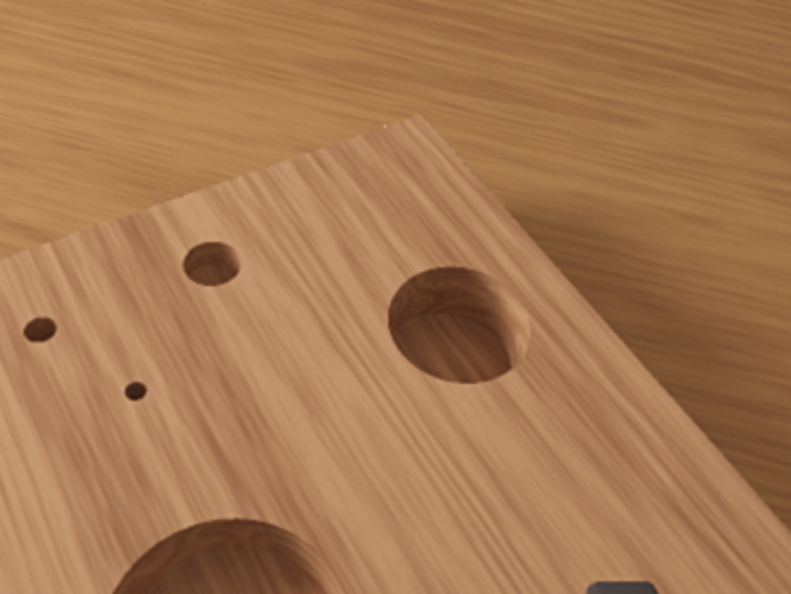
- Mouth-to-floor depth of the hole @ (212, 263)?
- approx. 0.007 m
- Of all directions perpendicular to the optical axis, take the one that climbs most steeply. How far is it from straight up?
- approx. 52 deg
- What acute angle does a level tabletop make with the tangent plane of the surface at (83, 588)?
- approx. 0 deg
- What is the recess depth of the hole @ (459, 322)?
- approx. 0.017 m
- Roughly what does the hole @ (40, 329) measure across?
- approx. 0.006 m
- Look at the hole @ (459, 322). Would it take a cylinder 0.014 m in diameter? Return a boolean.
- true
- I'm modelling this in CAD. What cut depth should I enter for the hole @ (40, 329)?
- approx. 0.007 m
